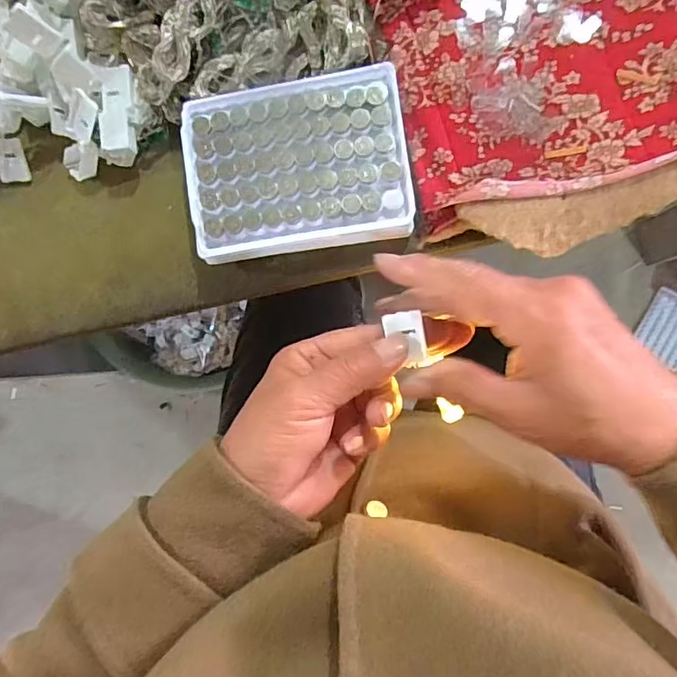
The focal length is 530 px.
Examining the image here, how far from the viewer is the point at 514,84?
302mm

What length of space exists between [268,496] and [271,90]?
0.757ft

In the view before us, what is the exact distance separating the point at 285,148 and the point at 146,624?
0.831 ft

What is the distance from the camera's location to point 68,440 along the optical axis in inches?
42.55

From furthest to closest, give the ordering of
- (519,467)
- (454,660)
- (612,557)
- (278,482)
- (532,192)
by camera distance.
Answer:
(519,467)
(612,557)
(532,192)
(278,482)
(454,660)

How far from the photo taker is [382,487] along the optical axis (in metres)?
0.347

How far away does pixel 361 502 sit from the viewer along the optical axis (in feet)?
1.107

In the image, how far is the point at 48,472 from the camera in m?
1.074

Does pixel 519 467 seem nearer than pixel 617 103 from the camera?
No

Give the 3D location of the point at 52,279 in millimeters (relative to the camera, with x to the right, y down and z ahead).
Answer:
(-190, -39, 350)

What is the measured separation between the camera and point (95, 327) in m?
0.338

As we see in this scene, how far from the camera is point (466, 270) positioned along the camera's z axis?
235 mm

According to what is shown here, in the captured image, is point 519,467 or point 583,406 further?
point 519,467

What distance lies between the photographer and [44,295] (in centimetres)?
34.8

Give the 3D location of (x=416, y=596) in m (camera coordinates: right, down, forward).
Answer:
(0.029, 0.097, 0.197)

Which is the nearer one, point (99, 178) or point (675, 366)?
point (99, 178)

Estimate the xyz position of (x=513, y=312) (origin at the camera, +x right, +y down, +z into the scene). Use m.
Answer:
(0.074, -0.011, 0.222)

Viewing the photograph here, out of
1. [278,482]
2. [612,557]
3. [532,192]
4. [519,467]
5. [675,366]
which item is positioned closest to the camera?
[278,482]

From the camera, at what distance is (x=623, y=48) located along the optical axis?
0.296 meters

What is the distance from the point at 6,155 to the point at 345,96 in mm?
221

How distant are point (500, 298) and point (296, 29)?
209mm

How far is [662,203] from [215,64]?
0.871ft

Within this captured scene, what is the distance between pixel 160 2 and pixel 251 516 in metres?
0.297
